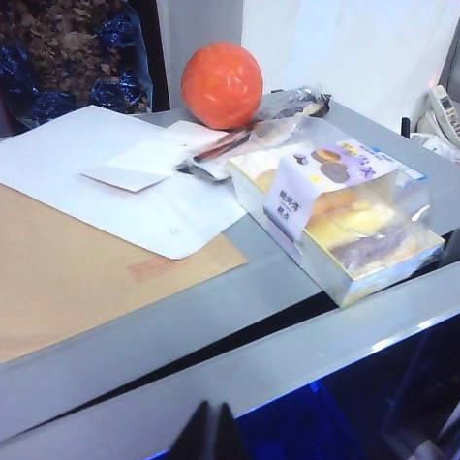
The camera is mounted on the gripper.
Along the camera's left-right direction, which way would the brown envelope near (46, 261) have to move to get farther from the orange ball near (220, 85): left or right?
left
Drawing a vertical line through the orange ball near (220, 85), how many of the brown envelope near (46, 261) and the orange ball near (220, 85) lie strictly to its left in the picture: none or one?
one
